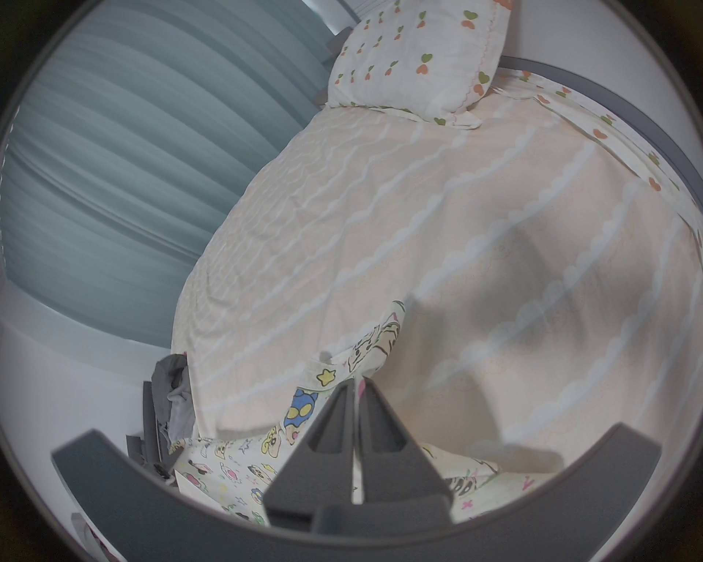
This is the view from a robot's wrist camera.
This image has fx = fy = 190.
### Of the point at (476,243) and the point at (393,180), which one is farther from the camera?
the point at (393,180)

### the point at (197,158) vs the point at (442,231), which is further away
the point at (197,158)

### Tell me the distance from the camera to the point at (330,367).
18.4 centimetres

### Checking: how far is the point at (476,243) from the point at (350,117)?
53.2 centimetres

### Depth estimate for the point at (350,117), please.
44.1 centimetres

### What's the camera depth reading for the point at (464,241)?
16.7 centimetres

### How far is the point at (442,231) away from the point at (330,367)?
18.3 centimetres

